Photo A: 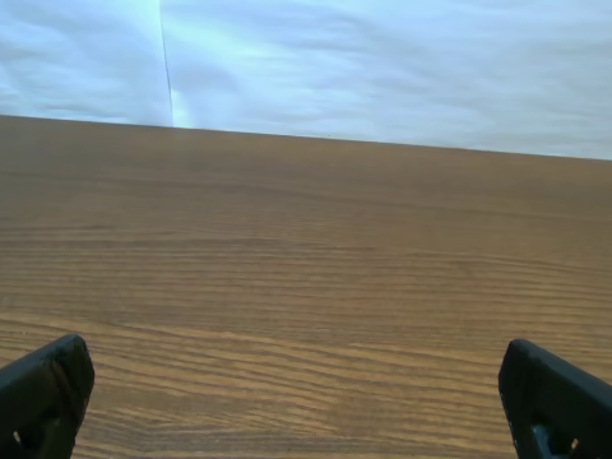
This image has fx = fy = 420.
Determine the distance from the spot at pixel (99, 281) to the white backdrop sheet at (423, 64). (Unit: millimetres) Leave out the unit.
486

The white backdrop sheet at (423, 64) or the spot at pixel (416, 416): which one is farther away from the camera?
white backdrop sheet at (423, 64)

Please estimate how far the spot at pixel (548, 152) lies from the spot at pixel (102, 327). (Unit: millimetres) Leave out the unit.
647

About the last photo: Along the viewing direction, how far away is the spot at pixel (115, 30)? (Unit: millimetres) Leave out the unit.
569

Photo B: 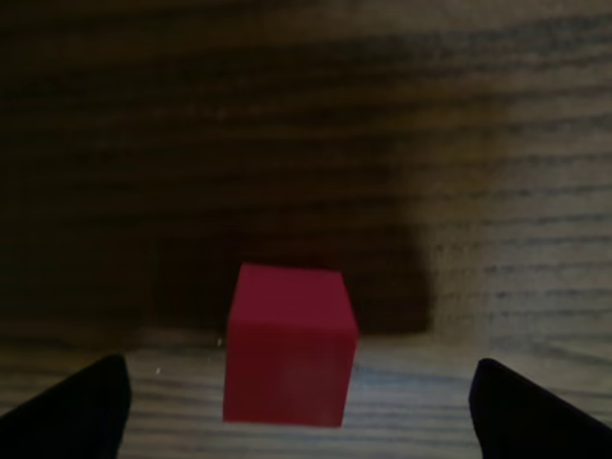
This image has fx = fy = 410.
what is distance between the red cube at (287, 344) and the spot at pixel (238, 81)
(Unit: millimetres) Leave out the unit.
57

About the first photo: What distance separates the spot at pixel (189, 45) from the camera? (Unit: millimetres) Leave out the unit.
575

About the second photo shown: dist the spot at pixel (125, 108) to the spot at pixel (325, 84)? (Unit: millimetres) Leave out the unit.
45

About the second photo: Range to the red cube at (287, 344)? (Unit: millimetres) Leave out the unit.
78

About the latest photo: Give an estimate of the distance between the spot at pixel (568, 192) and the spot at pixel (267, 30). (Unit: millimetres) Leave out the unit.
82

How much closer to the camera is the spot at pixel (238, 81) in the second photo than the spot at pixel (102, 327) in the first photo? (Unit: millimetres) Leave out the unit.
225

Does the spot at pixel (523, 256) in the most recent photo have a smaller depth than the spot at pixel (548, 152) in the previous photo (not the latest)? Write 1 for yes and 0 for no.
1

